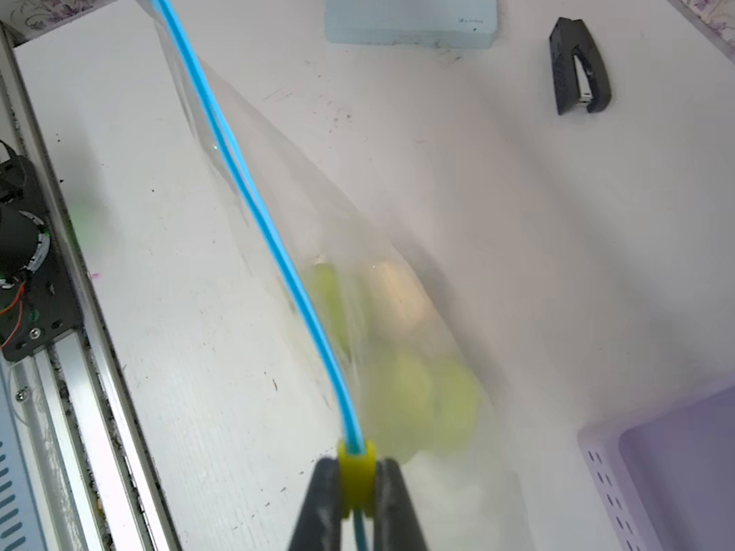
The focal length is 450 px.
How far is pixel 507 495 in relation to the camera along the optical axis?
393 millimetres

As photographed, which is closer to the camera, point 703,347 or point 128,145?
point 703,347

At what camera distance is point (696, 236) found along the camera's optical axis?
451mm

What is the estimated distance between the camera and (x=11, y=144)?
0.480 metres

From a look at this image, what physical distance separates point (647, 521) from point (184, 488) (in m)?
0.371

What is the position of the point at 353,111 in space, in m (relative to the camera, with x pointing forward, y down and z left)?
(0.489, -0.171, 0.016)

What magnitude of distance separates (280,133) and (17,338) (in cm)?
31.0

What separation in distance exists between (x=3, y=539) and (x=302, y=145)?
1.358 feet

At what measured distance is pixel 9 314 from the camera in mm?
417

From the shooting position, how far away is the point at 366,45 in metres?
0.515

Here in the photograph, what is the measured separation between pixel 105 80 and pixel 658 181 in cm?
61.8

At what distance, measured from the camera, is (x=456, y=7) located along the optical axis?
49.9 centimetres

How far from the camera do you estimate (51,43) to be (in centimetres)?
52.1

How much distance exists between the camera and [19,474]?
0.395m

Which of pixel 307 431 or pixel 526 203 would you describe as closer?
pixel 307 431

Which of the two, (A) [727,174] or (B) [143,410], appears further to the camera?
(A) [727,174]

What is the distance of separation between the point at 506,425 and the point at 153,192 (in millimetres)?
401

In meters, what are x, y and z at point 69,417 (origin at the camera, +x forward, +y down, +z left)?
(0.414, 0.117, 0.269)

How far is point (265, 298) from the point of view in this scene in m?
0.434

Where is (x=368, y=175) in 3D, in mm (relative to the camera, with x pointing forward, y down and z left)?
(468, -99, -1)

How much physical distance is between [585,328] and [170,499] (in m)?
0.385
